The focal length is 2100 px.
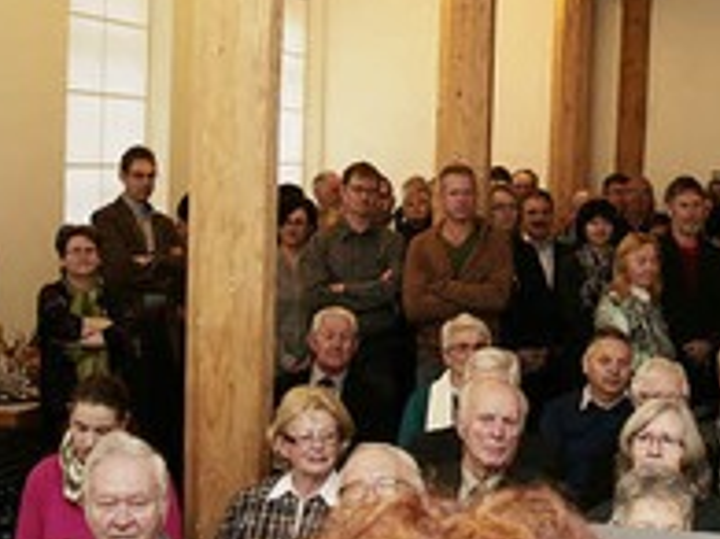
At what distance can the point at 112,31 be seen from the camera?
38.6ft

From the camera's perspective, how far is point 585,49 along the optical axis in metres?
13.0

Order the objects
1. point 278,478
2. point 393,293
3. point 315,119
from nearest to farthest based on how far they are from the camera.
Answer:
point 278,478 → point 393,293 → point 315,119

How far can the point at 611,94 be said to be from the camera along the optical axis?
16640 millimetres

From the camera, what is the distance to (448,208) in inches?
323

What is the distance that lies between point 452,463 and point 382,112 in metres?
10.8

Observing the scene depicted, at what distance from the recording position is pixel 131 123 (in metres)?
12.1

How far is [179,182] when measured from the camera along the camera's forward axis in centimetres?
1234

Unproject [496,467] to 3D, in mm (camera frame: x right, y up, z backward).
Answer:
(358, -520, -5519)

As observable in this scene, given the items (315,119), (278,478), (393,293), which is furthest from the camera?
(315,119)

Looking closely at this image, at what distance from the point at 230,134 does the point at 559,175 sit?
7172mm

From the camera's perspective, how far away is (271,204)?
5.62 metres

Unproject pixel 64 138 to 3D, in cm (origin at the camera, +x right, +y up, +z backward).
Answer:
(-145, 64, -1072)

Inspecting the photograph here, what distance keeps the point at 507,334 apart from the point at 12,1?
315cm

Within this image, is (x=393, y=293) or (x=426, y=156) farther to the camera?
(x=426, y=156)

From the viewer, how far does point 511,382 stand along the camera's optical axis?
6.03m

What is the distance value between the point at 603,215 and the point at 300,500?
5084mm

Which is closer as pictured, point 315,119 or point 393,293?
point 393,293

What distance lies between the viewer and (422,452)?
5.93 m

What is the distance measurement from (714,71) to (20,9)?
25.4ft

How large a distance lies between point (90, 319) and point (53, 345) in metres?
0.17

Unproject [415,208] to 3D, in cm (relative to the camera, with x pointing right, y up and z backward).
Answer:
(31, 33, -1157)
